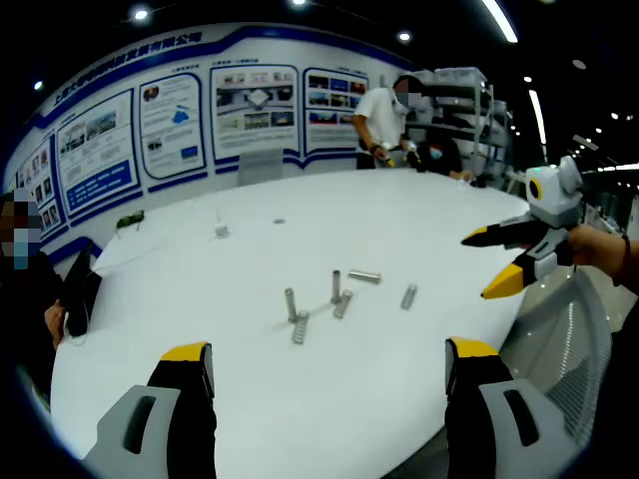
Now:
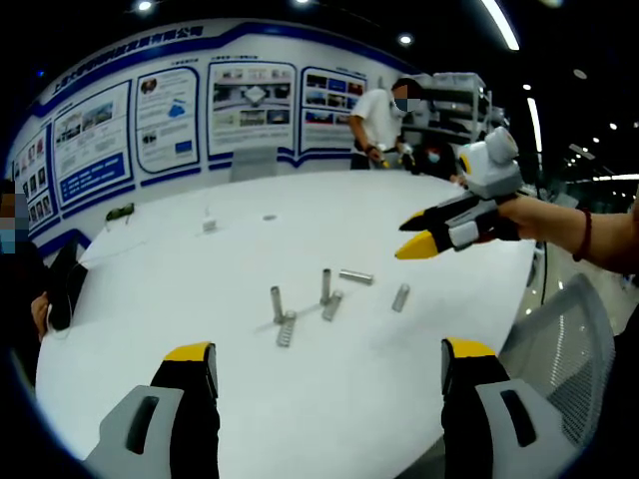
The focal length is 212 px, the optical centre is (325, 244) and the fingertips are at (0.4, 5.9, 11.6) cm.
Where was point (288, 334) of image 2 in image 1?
[302, 331]
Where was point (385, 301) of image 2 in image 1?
[394, 300]
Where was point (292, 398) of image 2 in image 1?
[305, 392]
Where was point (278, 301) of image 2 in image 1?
[291, 302]
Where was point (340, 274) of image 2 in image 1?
[350, 275]
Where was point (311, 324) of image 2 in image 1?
[322, 322]
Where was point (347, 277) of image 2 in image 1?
[356, 277]
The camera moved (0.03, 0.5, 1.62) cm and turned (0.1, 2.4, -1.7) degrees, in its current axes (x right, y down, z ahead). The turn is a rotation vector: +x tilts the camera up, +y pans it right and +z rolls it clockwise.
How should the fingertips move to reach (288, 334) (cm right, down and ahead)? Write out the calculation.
In image 1: (302, 331)
Lens distortion: small
Without the rotation = (302, 331) rotated by (-0.1, -2.4, 1.7) degrees = (290, 331)
Disparity in y = 331 − 334 = -3 px, too small to triangulate
Depth ≈ 25.5 cm
Right of the camera ≈ -4.8 cm
Down from the camera ≈ 11.6 cm
Offset = (right, down, depth) − fingertips = (-4.8, 11.6, 25.5) − (0.4, 5.9, 11.6) = (-5.2, 5.7, 13.9) cm
Is that point where the fingertips would close? no
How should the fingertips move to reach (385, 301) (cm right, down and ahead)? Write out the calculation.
In image 1: (394, 300)
Lens distortion: small
Without the rotation = (394, 300) rotated by (-0.1, -2.4, 1.7) degrees = (383, 302)
Disparity in x = 383 − 385 = -2 px, too small to triangulate
Depth ≈ 31.4 cm
Right of the camera ≈ 9.5 cm
Down from the camera ≈ 8.9 cm
Offset = (right, down, depth) − fingertips = (9.5, 8.9, 31.4) − (0.4, 5.9, 11.6) = (9.1, 3.0, 19.8) cm
Is that point where the fingertips would close? no
